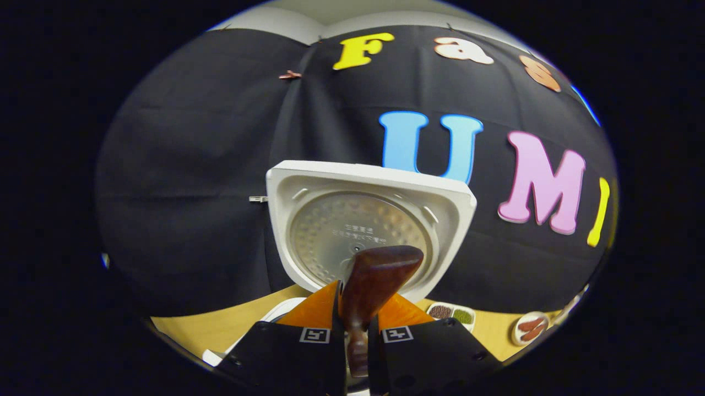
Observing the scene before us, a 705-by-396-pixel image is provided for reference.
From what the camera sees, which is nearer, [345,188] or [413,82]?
[345,188]

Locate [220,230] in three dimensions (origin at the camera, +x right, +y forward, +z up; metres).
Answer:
(-0.694, 0.717, -0.163)

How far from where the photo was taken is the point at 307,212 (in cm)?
20.9

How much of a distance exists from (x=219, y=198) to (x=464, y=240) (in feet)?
3.453

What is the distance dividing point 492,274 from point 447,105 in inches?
25.15

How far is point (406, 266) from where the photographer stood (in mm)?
66

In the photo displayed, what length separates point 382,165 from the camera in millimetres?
569

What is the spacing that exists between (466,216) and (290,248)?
226 millimetres

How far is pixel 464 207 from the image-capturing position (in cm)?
14.8

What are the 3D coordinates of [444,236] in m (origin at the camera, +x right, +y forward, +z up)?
(0.101, 0.175, -0.043)

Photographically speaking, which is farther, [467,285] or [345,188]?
[467,285]

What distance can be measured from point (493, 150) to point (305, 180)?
1.637ft

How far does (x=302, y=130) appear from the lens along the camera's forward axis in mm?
662

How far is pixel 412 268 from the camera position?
6.7cm

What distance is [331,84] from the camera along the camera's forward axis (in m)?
0.584

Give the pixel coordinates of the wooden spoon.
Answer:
(374, 278)

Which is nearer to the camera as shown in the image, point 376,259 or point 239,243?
point 376,259

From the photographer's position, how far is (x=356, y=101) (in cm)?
55.8
